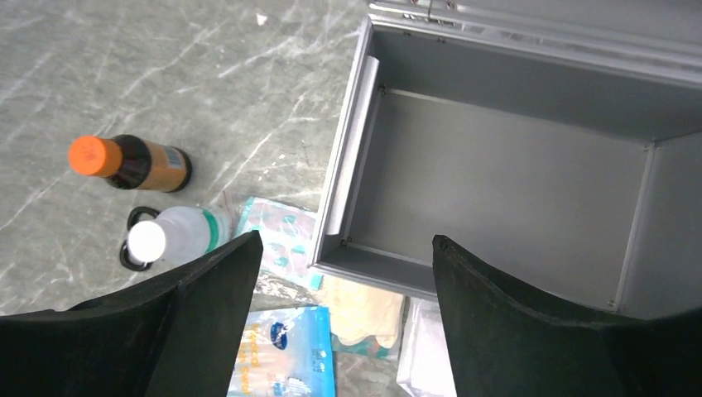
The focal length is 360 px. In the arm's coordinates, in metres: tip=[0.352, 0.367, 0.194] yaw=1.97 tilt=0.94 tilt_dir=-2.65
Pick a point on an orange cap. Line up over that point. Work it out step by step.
Orange cap: at (93, 152)
Going straight down, the gripper lands at: (377, 230)
Error right in the image ≈ -0.194 m
Error up in the image ≈ 0.056 m
Image right, in the arm's axes = (cos(yaw), sin(yaw)) = (cos(1.97), sin(1.97)) = (-0.389, 0.921)
Image up, in the arm's axes = (-sin(yaw), cos(yaw)) = (-0.921, -0.389)
Move = error right * image right + error up * image up = -0.194 * (-0.389, 0.921) + 0.056 * (-0.921, -0.389) = (0.024, -0.200) m
Goal = tip + move = (0.352, 0.367) + (0.024, -0.200) = (0.376, 0.167) m
Length of the move = sqrt(0.024^2 + (-0.200)^2) = 0.201 m
Lined up already (within 0.02 m)? 0.201 >= 0.02, so no
